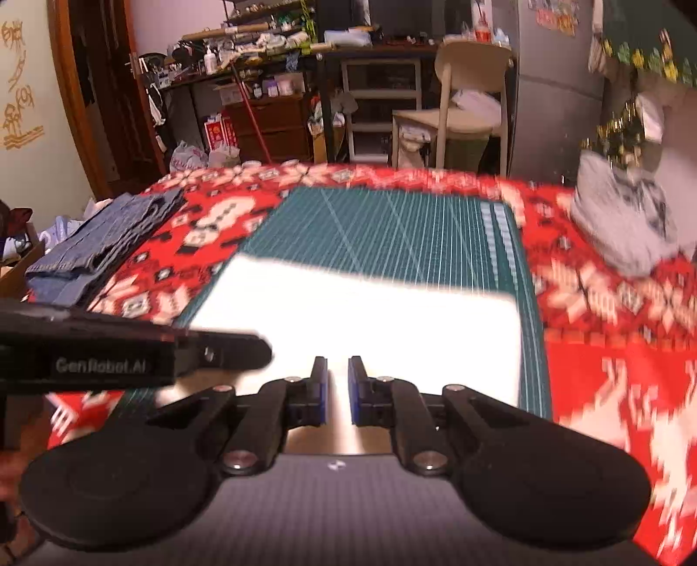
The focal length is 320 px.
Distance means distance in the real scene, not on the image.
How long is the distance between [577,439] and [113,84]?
115.10 inches

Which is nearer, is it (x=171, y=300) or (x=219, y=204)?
(x=171, y=300)

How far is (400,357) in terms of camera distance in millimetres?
157

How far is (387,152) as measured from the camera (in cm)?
182.0

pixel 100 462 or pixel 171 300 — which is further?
pixel 171 300

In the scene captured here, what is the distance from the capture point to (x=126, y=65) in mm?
1403

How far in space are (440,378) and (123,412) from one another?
8.68 inches

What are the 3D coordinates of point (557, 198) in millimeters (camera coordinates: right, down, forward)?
(327, -131, 381)

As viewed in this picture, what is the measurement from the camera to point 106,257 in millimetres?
324

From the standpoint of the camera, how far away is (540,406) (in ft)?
0.552

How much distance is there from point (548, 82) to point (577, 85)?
0.166 meters

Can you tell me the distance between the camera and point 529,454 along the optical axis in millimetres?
49

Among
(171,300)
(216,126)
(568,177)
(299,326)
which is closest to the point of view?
(299,326)

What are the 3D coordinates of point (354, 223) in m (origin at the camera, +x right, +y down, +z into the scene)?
(0.022, -0.072, 0.359)

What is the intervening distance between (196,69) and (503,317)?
2.236m

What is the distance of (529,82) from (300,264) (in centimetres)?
153.3

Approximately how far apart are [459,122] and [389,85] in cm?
82.1

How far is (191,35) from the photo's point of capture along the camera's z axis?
1.460 metres

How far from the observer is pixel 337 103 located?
5.314 feet

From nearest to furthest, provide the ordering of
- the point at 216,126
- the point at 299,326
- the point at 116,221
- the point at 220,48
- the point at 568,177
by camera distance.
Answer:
the point at 299,326 → the point at 116,221 → the point at 568,177 → the point at 220,48 → the point at 216,126

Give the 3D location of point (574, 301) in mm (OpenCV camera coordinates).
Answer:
(214, 12, 232)

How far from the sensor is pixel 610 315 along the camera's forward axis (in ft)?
0.694
